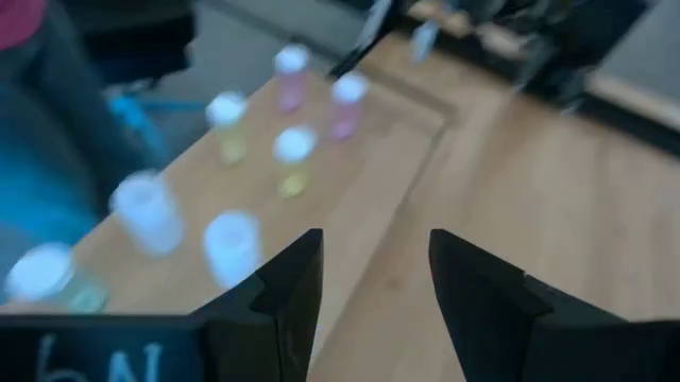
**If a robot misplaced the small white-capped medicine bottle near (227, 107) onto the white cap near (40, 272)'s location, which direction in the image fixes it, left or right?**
right

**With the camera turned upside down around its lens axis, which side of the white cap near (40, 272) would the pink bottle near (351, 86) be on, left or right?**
left

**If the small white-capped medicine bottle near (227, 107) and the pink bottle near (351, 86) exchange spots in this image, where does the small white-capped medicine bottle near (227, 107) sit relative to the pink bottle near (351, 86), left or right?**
right

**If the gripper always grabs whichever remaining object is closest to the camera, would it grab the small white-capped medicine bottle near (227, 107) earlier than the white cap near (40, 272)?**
no

